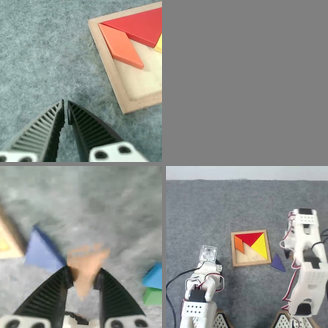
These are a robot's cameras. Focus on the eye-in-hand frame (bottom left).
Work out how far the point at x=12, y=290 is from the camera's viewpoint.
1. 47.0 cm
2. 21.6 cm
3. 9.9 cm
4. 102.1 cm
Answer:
2
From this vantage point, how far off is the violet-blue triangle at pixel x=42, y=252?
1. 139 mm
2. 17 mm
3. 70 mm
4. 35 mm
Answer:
1
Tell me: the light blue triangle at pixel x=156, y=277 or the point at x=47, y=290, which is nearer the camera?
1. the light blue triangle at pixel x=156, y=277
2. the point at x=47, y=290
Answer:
2
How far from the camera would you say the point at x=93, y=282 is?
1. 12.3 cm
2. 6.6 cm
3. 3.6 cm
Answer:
1
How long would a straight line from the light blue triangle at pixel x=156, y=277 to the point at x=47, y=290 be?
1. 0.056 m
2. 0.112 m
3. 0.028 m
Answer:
2
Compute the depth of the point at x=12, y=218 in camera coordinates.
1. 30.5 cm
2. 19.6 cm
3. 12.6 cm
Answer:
3
